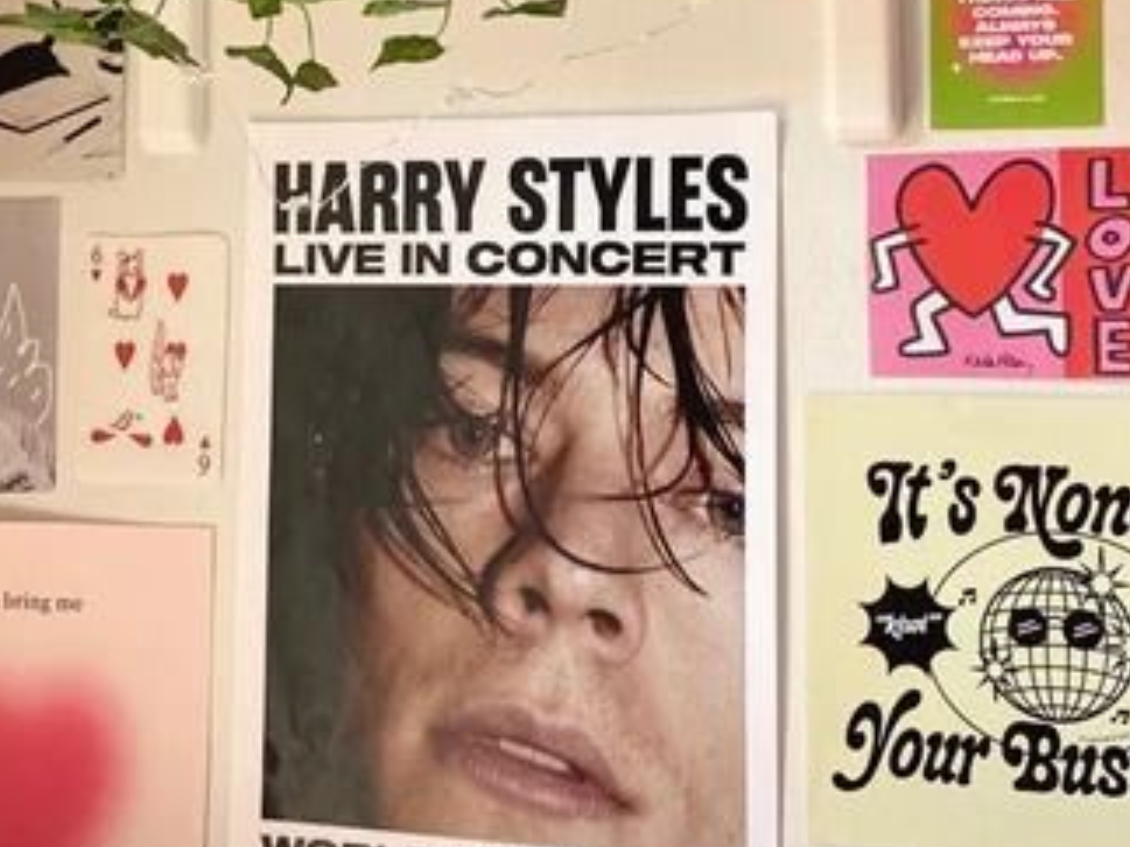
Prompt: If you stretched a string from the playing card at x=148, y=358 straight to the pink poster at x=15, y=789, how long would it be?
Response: 0.18 m.

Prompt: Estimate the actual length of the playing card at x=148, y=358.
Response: 0.10 m.

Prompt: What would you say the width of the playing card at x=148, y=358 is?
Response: 0.06 m.

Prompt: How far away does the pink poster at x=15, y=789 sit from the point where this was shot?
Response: 1.25 m.

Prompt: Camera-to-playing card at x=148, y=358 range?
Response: 1.24 m.

